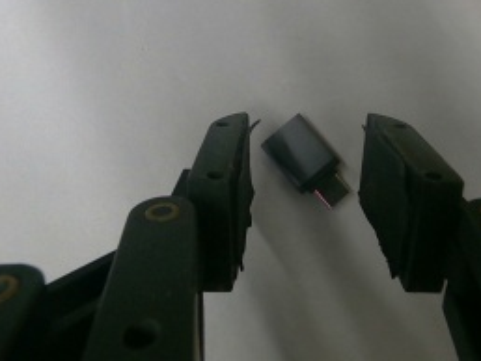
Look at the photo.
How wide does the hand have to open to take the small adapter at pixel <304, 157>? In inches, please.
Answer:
0.5 inches or so.
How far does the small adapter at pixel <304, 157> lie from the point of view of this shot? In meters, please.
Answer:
It's about 0.114 meters away.
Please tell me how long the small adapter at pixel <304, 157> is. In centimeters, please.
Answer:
2.6 centimeters.
